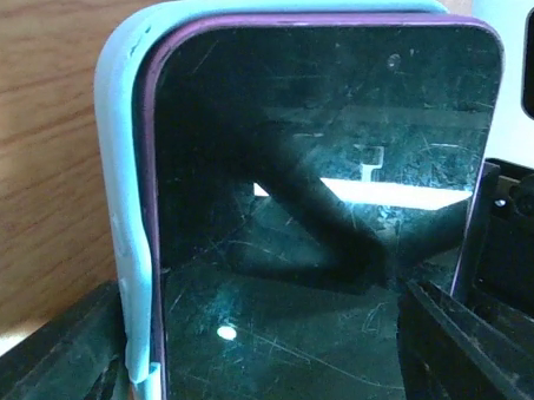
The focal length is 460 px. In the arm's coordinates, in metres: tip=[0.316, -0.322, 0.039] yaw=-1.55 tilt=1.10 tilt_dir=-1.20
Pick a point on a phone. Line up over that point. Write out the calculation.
Phone: pixel (307, 142)
Where the gripper would land: (266, 309)
Error right in the image ≈ -0.004 m
Error up in the image ≈ 0.036 m
Image right, in the arm's axes = (cos(yaw), sin(yaw)) = (cos(-1.55), sin(-1.55)) = (0.021, -1.000)
Image up, in the arm's axes = (-sin(yaw), cos(yaw)) = (1.000, 0.021)
Move = error right * image right + error up * image up = -0.004 * (0.021, -1.000) + 0.036 * (1.000, 0.021) = (0.036, 0.005) m
New position = tip + move = (0.316, -0.322) + (0.036, 0.005) = (0.352, -0.317) m
Distance to move = sqrt(0.036^2 + 0.005^2) = 0.036 m
Lined up to begin with (within 0.02 m)? 0.036 >= 0.02, so no
